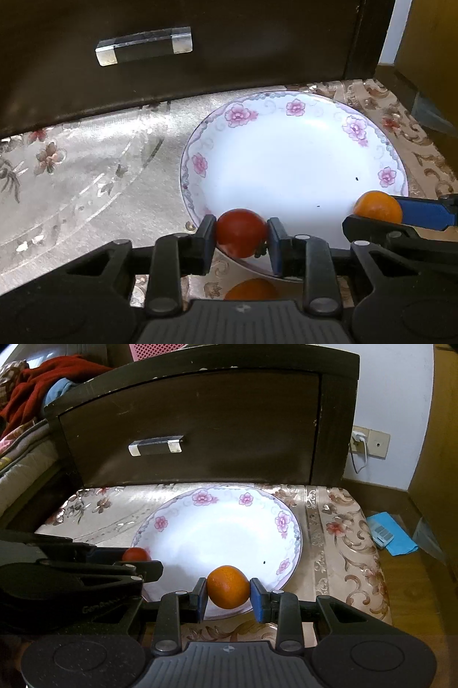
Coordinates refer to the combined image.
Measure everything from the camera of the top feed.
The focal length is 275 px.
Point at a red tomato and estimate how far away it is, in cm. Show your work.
Position in the image: (241, 231)
Edge pixels: (242, 209), (242, 258)
Apparent size = 258 − 209 = 49 px
Physical size ≈ 2.6 cm
Depth = focal length × physical size / apparent size = 275 × 2.6 / 49 = 14.6 cm
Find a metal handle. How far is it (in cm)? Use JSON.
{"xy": [142, 45], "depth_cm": 21.3}
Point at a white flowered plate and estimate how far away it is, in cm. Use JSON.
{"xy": [288, 125], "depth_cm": 25.8}
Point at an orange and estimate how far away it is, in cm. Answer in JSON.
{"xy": [377, 206], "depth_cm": 15.1}
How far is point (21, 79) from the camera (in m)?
0.21
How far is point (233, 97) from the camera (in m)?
0.28
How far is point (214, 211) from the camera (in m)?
0.19
